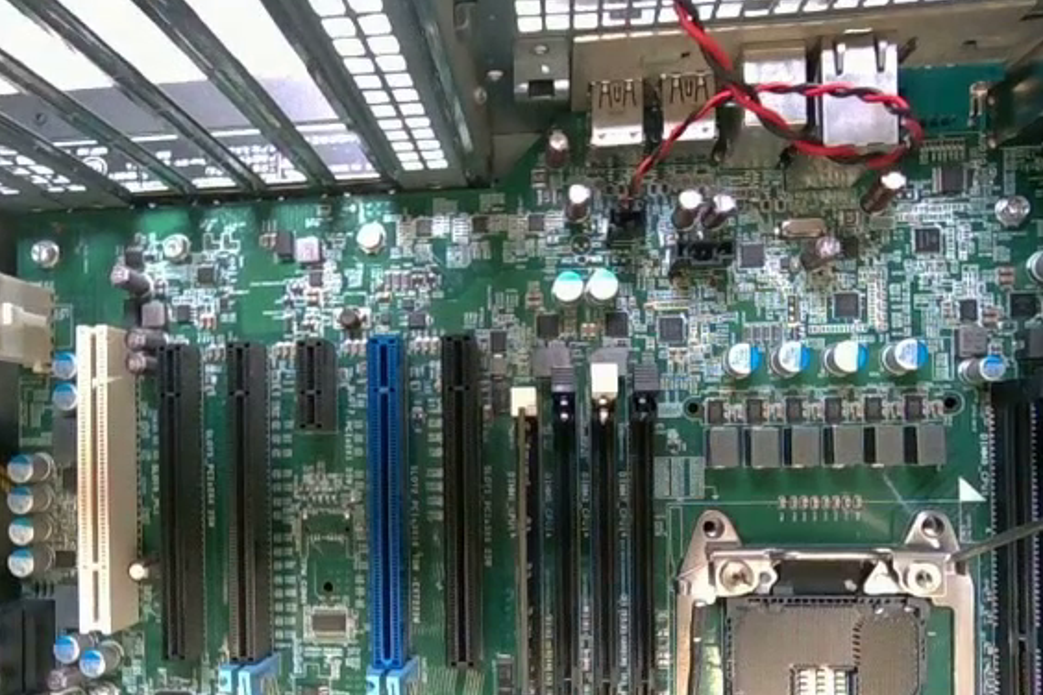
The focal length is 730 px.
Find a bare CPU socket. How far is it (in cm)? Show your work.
Pixel: (825, 684)
Edges: (677, 684), (977, 688)
Apparent span = sqrt((977 - 677)^2 + (688 - 684)^2) = 300 px
Actual span: about 7.8 cm
Depth = focal length * actual span / apparent span = 730 * 7.8 / 300 = 19.0 cm
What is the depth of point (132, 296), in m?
0.21
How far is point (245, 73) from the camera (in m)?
0.14
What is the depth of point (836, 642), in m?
0.19
